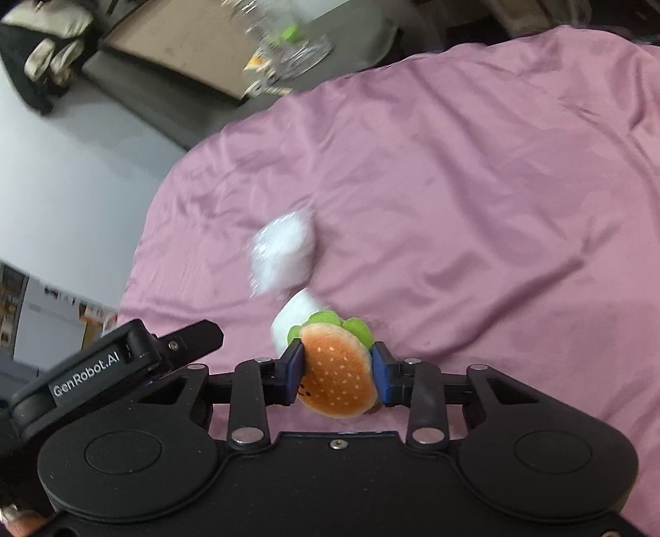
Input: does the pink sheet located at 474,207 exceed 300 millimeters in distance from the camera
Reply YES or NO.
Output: NO.
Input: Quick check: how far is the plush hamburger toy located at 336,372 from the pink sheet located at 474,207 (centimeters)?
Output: 12.9 centimeters.
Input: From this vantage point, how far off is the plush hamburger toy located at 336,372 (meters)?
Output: 0.125 meters.
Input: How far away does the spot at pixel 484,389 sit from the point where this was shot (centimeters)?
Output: 7.4 centimeters.
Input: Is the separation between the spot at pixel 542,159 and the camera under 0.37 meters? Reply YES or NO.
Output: YES.
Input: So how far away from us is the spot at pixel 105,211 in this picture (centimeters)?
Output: 112.9 centimeters.
